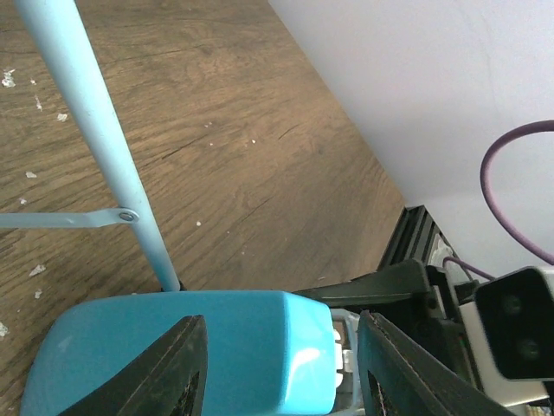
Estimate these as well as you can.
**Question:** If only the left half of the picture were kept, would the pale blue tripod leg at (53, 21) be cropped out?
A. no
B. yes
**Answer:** A

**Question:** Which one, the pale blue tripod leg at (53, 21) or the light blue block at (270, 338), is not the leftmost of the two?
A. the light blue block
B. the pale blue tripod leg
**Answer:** A

